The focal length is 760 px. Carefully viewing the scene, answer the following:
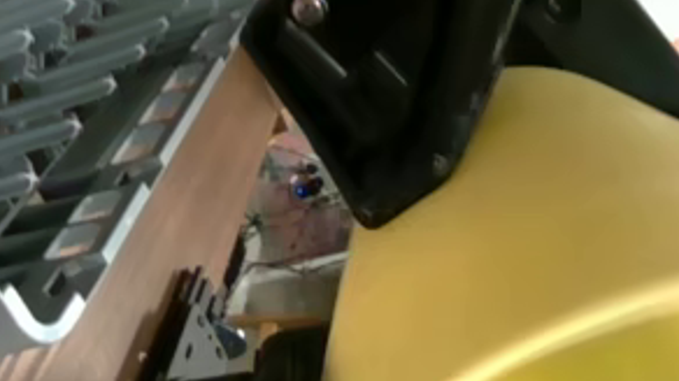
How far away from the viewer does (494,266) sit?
0.251 ft

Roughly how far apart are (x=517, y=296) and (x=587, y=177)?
0.066ft

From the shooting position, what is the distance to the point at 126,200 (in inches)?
16.41

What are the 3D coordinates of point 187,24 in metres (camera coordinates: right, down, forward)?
(-0.141, -0.154, 0.685)

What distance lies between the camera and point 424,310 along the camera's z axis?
78 millimetres

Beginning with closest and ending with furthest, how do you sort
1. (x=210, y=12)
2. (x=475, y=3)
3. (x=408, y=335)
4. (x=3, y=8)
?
1. (x=408, y=335)
2. (x=475, y=3)
3. (x=3, y=8)
4. (x=210, y=12)

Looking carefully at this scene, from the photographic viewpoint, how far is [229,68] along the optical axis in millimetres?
858

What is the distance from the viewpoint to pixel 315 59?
0.440ft

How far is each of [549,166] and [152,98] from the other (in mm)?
480

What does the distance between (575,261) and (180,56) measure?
1.887 feet

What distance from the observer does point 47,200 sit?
0.44 meters

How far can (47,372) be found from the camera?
467 mm

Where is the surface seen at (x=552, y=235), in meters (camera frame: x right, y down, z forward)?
(0.021, 0.004, 0.076)

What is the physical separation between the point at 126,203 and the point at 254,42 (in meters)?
0.29

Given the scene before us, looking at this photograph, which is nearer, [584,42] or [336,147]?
[336,147]

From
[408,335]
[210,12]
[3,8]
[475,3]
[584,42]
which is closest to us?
[408,335]

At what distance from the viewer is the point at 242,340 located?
0.66 meters

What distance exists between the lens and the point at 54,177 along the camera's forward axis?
456 millimetres

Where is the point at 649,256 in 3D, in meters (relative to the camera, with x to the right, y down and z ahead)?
(0.027, 0.006, 0.067)

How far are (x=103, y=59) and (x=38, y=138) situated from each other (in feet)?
0.25

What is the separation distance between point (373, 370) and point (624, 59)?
0.364 ft

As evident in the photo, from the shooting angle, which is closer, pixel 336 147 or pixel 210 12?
pixel 336 147
